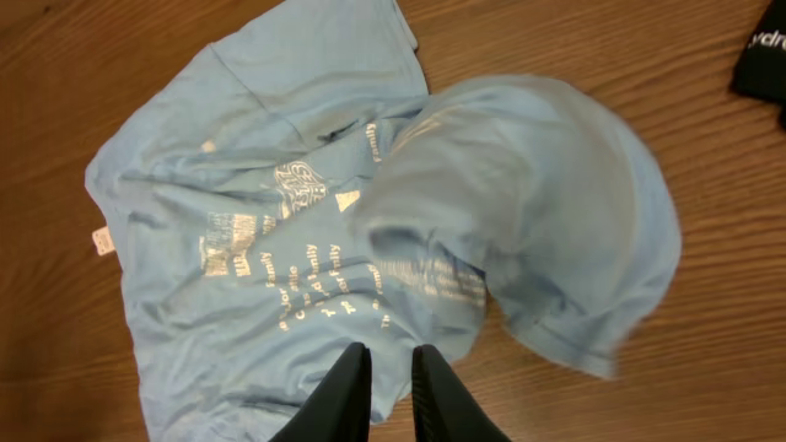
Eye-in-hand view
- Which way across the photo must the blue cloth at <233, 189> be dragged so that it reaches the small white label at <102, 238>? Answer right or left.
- left
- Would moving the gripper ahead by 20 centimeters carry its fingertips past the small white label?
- no
